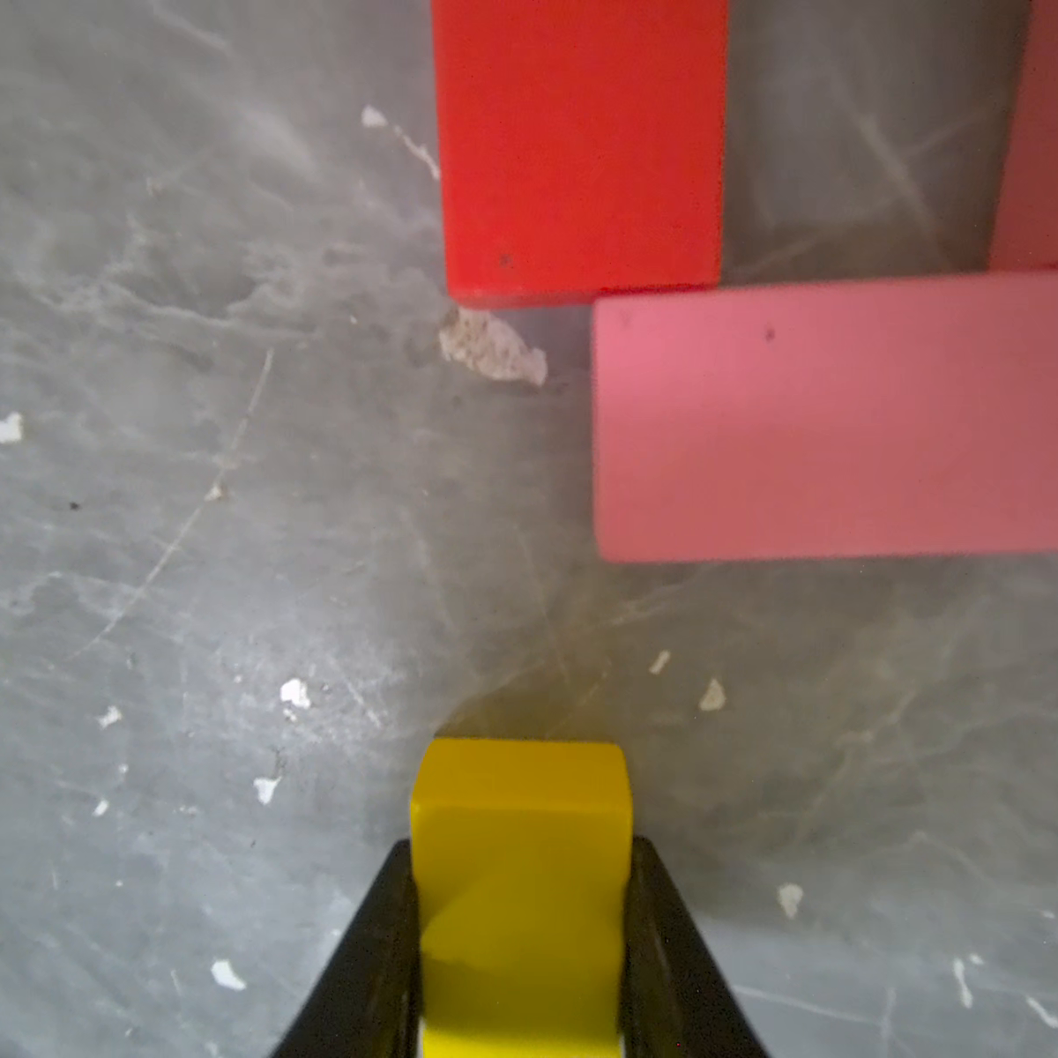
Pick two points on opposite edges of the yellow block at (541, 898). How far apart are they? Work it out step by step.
Physical size ≈ 2.7 cm
Opposite edges: (419, 898), (623, 898)
Apparent size = 623 - 419 = 204 px
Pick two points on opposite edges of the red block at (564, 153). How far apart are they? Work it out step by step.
Physical size ≈ 2.9 cm
Opposite edges: (441, 153), (722, 153)
Apparent size = 722 - 441 = 281 px
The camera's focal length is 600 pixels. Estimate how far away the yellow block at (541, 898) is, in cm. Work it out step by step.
Distance from the camera = focal length · physical size / apparent size = 600 · 2.7 / 204 = 7.9 cm
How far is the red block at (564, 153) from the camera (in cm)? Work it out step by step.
Distance from the camera = focal length · physical size / apparent size = 600 · 2.9 / 281 = 6.2 cm
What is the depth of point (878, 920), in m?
0.098
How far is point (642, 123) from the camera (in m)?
0.061
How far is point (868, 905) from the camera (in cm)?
9.7
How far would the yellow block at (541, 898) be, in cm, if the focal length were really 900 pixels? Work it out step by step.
Distance from the camera = focal length · physical size / apparent size = 900 · 2.7 / 204 = 11.9 cm
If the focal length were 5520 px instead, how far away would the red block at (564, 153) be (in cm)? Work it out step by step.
Distance from the camera = focal length · physical size / apparent size = 5520 · 2.9 / 281 = 57.0 cm
